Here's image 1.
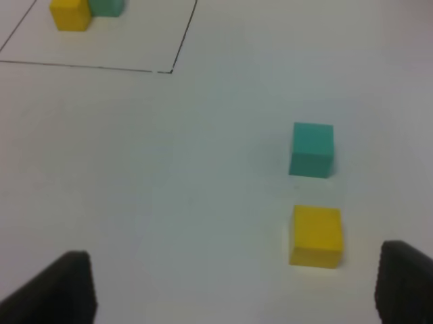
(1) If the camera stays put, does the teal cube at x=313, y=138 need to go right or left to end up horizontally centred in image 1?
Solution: left
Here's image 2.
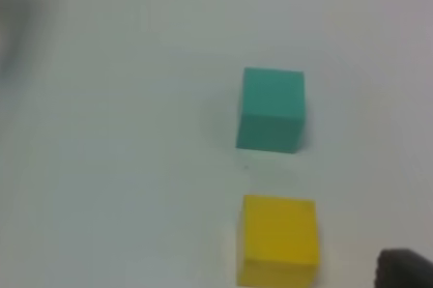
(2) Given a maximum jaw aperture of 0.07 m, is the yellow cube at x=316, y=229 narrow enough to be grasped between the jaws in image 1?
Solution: yes
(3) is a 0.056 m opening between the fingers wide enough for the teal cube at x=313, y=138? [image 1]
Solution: yes
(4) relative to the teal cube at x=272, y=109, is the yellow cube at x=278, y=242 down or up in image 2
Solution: down
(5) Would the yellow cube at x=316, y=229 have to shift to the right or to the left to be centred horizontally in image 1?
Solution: left
